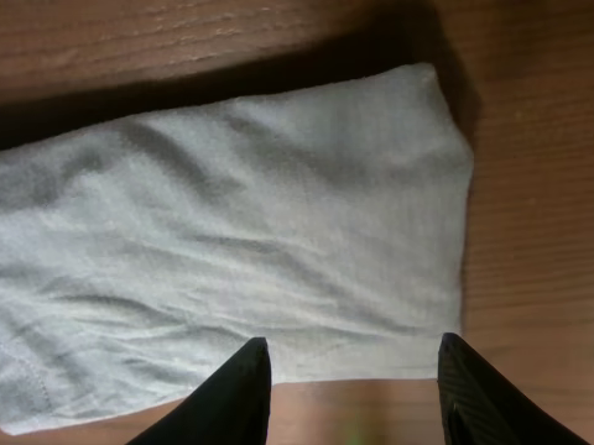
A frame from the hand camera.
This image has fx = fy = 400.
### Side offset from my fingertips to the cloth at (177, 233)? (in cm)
6.3 left

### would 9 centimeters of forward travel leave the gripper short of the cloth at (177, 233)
no

